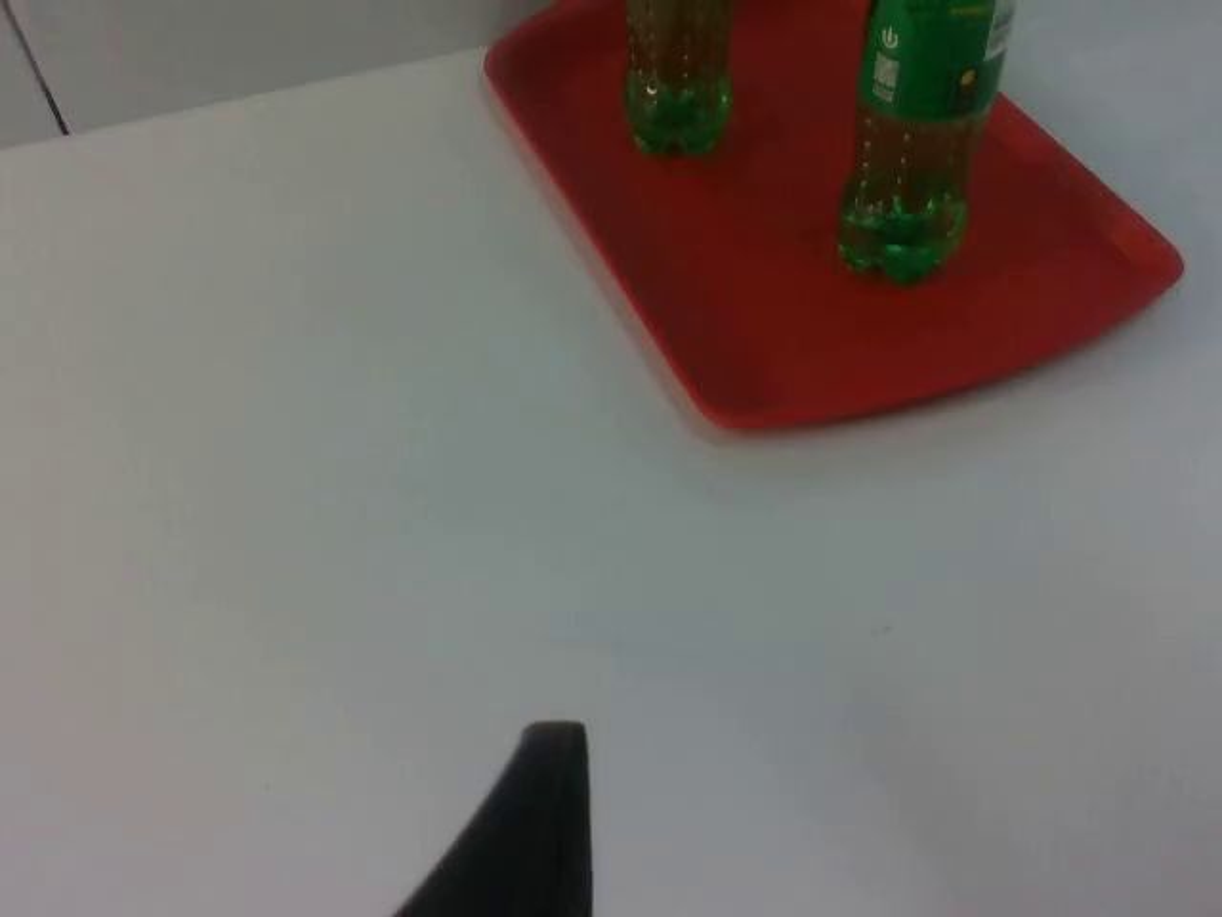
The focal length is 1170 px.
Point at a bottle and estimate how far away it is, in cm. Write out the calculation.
Pixel: (936, 52)
Edge pixels: (856, 126), (975, 144)
Size in the image = √((975 - 856)² + (144 - 126)²) = 120 px
Physical size ≈ 5.3 cm
Depth = focal length × physical size / size in the image = 1170 × 5.3 / 120 = 51.7 cm
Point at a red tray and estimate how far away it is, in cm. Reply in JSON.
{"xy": [718, 243], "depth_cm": 60.0}
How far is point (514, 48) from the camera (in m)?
0.695
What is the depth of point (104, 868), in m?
0.399
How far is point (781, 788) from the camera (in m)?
0.410
